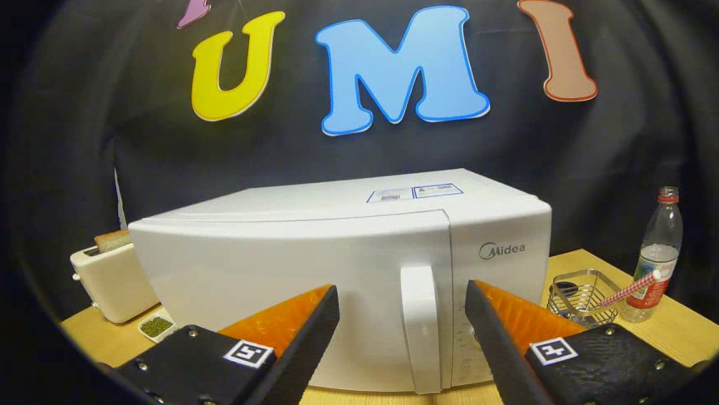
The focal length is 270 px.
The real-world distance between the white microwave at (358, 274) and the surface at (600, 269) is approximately 49.3 cm.
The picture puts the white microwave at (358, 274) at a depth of 16.4 cm.
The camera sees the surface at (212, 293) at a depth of 19.3 cm.
